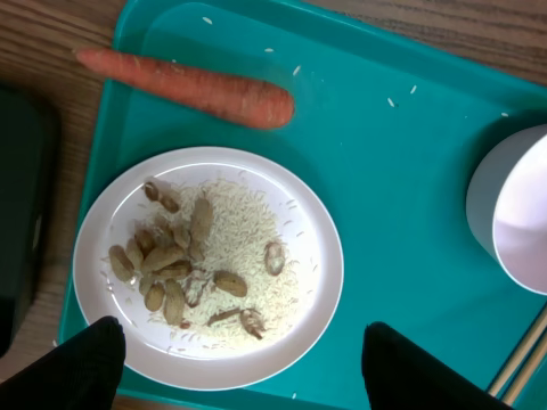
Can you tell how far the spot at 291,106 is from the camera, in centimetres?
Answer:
I'd say 22.8 centimetres.
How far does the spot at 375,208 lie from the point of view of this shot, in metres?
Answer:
The camera is 0.278 metres from the spot at 375,208.
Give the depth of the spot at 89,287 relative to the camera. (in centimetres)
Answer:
Close to 24.9 centimetres.
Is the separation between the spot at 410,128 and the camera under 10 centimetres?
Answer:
no
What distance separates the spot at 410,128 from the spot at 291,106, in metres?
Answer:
Close to 0.092 metres.
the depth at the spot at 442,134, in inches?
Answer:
Around 10.6 inches.
